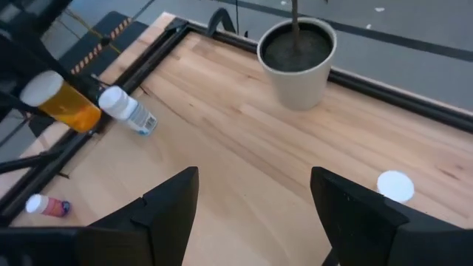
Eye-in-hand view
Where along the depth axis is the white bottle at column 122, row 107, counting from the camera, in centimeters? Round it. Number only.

34

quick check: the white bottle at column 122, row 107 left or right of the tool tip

left

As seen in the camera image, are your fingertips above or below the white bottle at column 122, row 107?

below

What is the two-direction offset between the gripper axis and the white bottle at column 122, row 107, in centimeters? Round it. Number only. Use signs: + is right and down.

(-17, 3)

